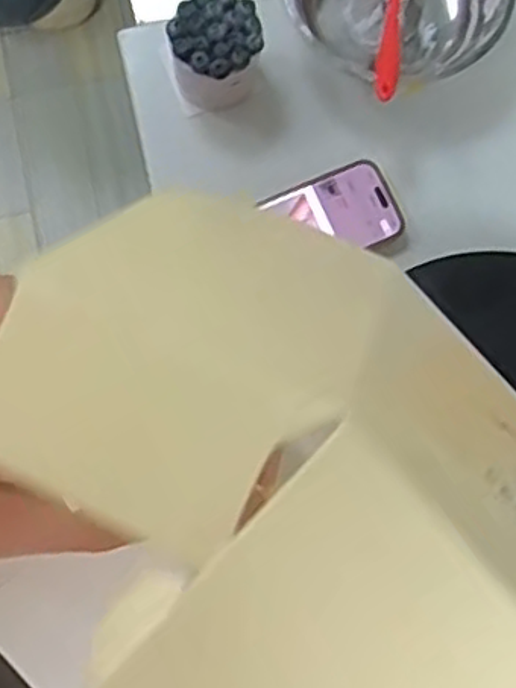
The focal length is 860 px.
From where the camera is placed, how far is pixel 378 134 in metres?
0.73

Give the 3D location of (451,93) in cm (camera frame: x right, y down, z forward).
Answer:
(16.8, -21.8, 73.6)

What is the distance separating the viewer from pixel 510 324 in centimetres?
58.1

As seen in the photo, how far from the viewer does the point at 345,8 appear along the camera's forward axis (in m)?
0.76

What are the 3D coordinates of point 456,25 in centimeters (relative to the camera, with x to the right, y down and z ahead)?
(17.2, -27.6, 72.6)

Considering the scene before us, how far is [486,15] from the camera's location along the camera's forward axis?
70.3 centimetres

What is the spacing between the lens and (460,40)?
2.362 feet

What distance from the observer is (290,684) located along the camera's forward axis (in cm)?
14.5

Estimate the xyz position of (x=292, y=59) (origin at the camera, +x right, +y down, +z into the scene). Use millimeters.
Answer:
(30, -246, 722)

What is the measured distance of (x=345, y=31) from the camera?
75.8 cm

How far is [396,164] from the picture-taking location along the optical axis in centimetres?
73.9

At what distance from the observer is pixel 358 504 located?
0.15m

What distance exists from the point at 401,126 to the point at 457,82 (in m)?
0.06
